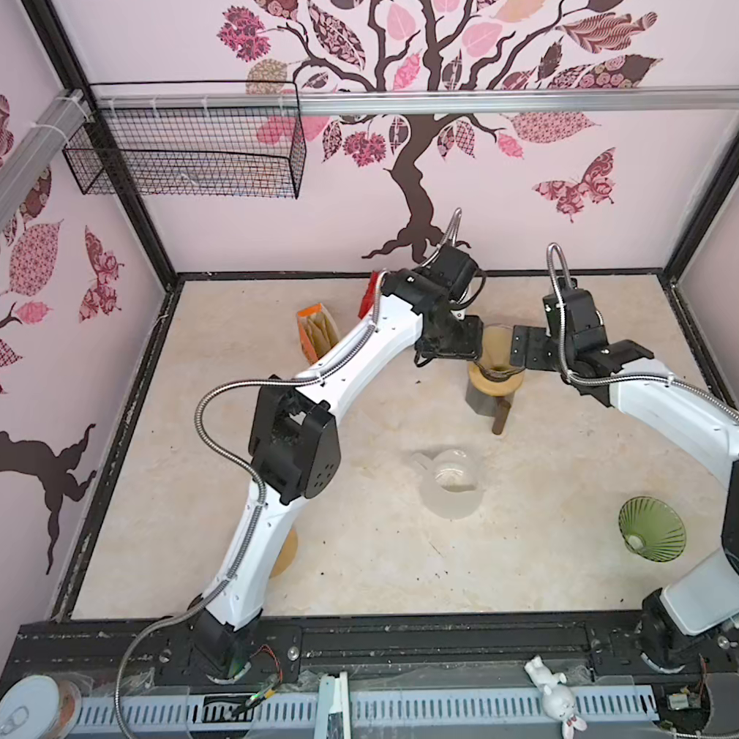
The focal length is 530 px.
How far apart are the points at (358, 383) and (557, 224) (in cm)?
76.1
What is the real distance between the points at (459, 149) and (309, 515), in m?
0.735
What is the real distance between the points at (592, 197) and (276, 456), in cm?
89.5
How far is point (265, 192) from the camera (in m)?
0.894
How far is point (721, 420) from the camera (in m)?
0.519
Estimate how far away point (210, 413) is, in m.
0.547
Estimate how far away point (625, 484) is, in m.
0.921
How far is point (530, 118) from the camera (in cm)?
100.2
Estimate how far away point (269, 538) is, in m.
0.613
